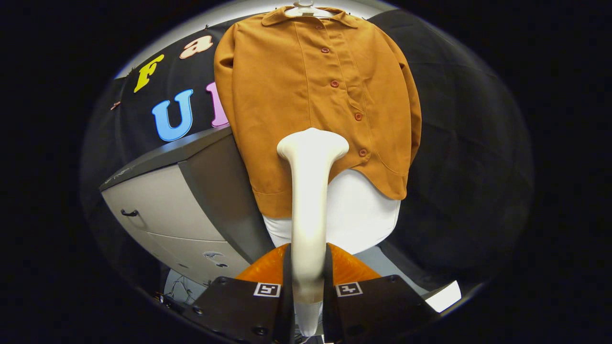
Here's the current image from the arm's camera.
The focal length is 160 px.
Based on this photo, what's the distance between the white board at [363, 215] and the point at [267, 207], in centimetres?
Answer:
23.9
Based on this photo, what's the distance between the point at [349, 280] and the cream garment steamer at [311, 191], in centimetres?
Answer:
9.3
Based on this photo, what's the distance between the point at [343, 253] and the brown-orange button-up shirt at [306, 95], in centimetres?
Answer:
28.4
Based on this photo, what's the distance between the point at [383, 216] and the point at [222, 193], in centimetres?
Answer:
39.7
